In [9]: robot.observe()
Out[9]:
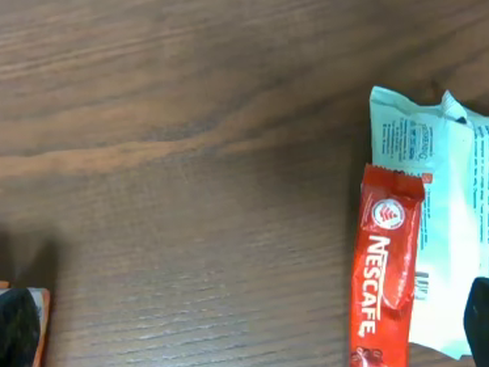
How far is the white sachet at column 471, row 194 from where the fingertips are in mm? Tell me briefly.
Close to 160 millimetres.
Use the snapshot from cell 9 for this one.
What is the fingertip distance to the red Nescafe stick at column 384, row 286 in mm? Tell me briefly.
The red Nescafe stick at column 384, row 286 is 125 millimetres away.
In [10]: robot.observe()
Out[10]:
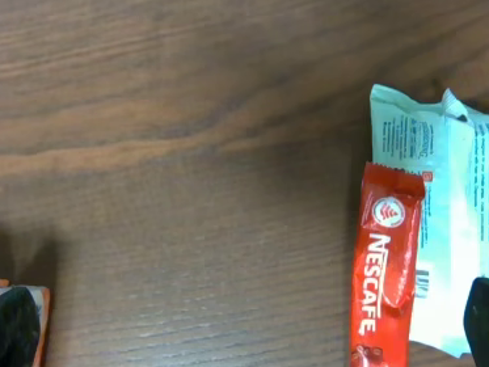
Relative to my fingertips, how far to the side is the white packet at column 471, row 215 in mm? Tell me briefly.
Should be 110 millimetres to the right.
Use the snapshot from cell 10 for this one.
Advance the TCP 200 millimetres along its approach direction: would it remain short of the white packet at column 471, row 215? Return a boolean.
False
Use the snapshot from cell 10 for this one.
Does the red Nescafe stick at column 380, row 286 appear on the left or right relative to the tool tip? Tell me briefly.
The red Nescafe stick at column 380, row 286? right.
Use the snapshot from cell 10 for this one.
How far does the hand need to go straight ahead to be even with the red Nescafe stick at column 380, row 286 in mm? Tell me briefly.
86 millimetres in the pointing direction.
